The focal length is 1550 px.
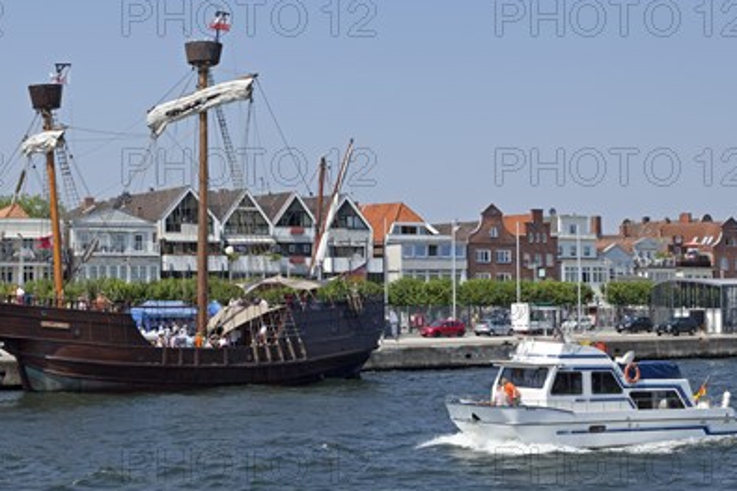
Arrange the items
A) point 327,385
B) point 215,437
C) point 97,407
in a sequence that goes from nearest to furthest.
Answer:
point 215,437 < point 97,407 < point 327,385

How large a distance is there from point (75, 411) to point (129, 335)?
30.2 ft

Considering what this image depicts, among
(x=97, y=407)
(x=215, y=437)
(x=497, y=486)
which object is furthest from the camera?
(x=97, y=407)

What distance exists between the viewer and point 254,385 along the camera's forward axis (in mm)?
68593

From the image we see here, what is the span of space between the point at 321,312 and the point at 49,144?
15.7 meters

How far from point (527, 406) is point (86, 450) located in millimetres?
12704

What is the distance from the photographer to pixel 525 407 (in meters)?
43.5

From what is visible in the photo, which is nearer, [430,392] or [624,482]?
[624,482]

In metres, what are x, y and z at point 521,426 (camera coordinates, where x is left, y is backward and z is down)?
(-4.25, -43.53, 5.03)

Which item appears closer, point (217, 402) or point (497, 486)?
point (497, 486)

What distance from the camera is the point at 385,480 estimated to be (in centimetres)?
3957

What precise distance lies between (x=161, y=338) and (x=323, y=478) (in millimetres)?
29907

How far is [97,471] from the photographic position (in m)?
40.2

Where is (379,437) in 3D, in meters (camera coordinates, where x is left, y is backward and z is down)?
(-0.34, -48.48, 5.97)

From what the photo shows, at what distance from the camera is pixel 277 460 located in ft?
141

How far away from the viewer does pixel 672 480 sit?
3946 centimetres

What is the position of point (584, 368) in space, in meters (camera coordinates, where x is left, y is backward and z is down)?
(-6.16, -44.61, 3.50)

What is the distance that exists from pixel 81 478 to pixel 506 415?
1200 centimetres

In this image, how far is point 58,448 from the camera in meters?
45.3

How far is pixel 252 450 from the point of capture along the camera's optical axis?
147ft

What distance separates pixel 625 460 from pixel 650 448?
6.70 ft

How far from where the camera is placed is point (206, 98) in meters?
76.8
